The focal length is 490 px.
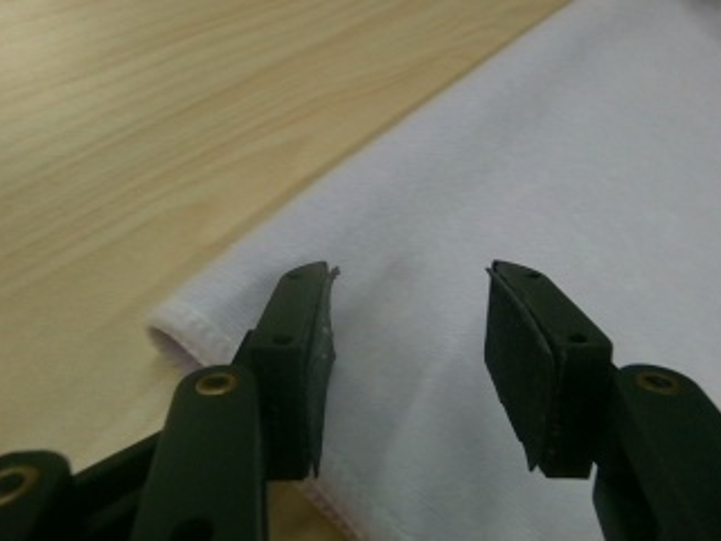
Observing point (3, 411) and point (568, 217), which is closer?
point (3, 411)

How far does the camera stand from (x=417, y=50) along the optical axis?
0.20 metres

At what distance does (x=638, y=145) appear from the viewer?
0.21 metres

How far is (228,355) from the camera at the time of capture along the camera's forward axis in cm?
9.8

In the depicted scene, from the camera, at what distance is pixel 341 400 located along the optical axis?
10.5 centimetres

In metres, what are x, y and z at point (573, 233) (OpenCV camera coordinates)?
(0.076, -0.013, 0.174)

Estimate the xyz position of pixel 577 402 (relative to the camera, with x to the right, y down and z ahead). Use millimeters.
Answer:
(32, 19, 71)

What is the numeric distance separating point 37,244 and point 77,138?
3.6cm

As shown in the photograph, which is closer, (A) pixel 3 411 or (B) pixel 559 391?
(B) pixel 559 391

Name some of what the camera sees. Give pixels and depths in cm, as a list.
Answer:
- cloth (607, 170): 19.6 cm

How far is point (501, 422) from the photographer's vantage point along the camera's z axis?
0.375 feet

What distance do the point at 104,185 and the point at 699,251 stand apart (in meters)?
0.21

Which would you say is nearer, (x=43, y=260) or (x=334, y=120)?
(x=43, y=260)

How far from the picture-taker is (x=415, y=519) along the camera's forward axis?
96 mm

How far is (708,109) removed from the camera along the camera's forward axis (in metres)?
0.24

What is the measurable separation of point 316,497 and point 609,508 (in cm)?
5.1

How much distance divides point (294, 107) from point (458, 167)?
0.201 ft

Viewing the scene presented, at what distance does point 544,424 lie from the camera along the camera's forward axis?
0.07 metres
